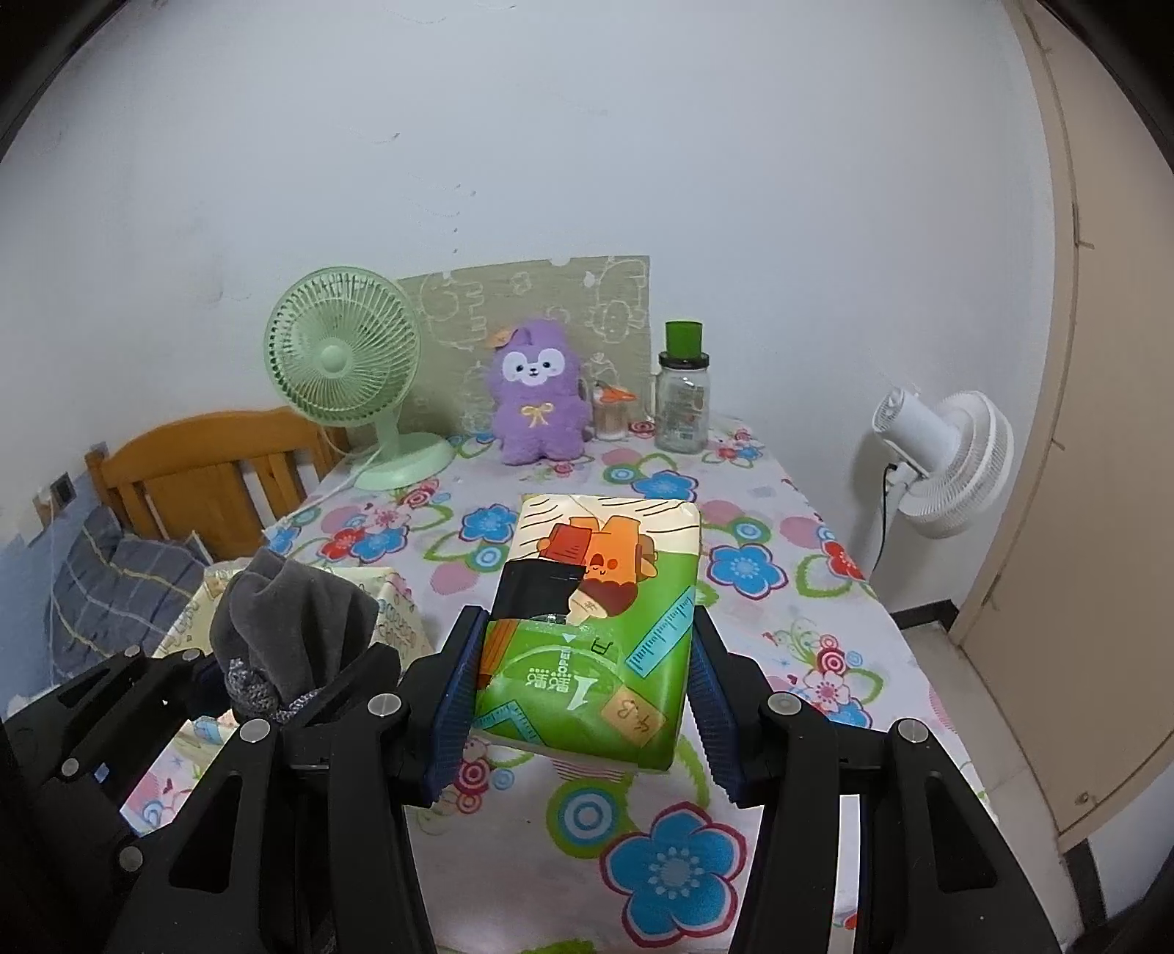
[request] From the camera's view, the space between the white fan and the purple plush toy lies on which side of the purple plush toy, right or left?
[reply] right
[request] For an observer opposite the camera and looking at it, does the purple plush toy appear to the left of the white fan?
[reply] no
